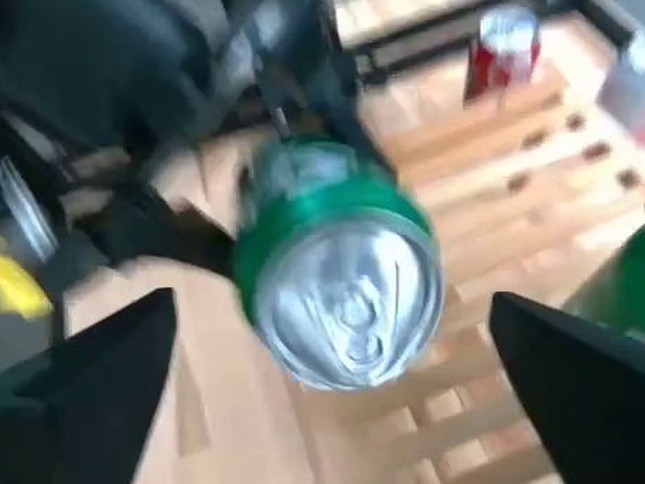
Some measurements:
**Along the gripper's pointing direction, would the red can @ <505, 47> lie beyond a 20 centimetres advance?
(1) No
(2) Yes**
2

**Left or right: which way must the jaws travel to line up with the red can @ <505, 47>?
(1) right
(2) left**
1

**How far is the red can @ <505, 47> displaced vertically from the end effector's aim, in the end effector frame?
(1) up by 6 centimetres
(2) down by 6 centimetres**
1

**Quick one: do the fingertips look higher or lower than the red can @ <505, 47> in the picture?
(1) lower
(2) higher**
1

